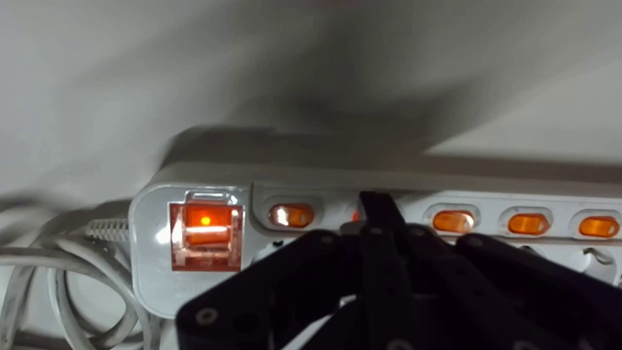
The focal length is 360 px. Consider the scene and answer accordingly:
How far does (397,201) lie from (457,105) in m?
0.07

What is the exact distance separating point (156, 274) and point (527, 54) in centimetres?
23.0

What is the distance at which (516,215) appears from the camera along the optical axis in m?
0.19

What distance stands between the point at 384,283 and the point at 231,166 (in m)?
0.12

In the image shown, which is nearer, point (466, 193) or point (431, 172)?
point (466, 193)

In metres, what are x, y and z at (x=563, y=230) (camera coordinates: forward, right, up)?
(0.194, 0.137, -0.029)

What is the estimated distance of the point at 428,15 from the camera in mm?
186

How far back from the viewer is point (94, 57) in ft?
0.57

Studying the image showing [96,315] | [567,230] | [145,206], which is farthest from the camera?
[96,315]

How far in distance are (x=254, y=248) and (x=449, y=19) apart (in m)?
0.16

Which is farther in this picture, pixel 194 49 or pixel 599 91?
pixel 599 91

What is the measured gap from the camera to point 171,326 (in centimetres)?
7.9

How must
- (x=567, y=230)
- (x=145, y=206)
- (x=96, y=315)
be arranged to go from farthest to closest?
1. (x=96, y=315)
2. (x=567, y=230)
3. (x=145, y=206)

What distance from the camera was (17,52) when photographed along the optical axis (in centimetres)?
17.1

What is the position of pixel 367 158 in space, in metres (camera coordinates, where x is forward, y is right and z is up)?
(0.206, 0.031, 0.011)

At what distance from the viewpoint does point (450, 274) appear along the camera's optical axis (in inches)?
3.78

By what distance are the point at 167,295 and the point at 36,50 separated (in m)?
0.14

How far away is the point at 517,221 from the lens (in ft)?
0.62

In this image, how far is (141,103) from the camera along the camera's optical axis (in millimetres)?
184

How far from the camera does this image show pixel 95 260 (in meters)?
0.19

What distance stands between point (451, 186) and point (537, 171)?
75 mm

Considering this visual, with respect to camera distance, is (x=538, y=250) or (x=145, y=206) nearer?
(x=145, y=206)

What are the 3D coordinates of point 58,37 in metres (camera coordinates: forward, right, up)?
(0.171, -0.122, 0.067)
